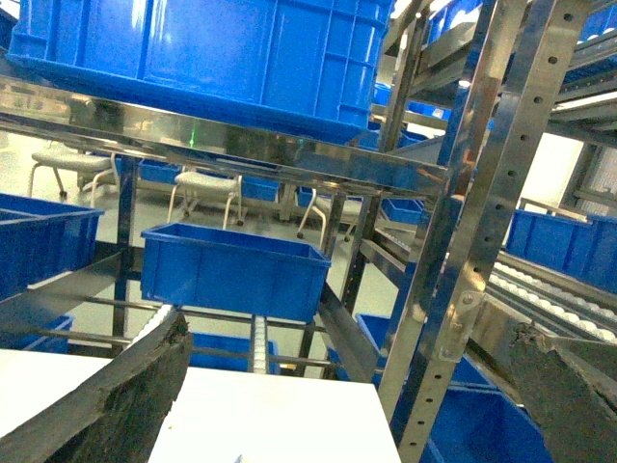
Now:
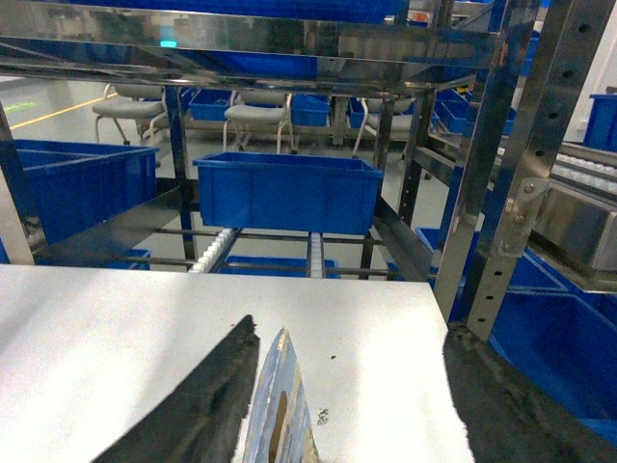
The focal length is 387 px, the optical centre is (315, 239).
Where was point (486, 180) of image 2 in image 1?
[432, 289]
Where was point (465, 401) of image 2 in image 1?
on the gripper
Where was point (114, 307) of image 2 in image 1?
[30, 400]
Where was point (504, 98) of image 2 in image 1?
[449, 222]
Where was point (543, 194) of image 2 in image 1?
[479, 306]
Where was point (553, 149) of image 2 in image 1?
[488, 267]
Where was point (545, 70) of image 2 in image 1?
[481, 201]
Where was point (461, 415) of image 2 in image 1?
on the gripper
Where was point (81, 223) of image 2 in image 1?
[1, 288]
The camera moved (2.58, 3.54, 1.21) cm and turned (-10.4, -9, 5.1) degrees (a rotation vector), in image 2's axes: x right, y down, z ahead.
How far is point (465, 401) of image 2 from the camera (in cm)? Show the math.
Match in image 1: it moves with the camera, so can't triangulate
Estimated depth ≈ 8.7 cm
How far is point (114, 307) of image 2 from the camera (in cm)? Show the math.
Match in image 1: (30, 400)
Lens distortion: small
Without the rotation = (30, 400) rotated by (10.4, 9, -5.1) degrees = (137, 331)
Parallax in y = 331 - 307 = 24 px
Pixels from centre = 331 - 239 = 92 px
Depth = (focal length * move down - pixels from centre * move ahead) / parallax = (387 * 3.54 - 92 * 1.21) / 24 = (1369.98 - 111.32) / 24 = 1258.66 / 24 = 52.4 cm
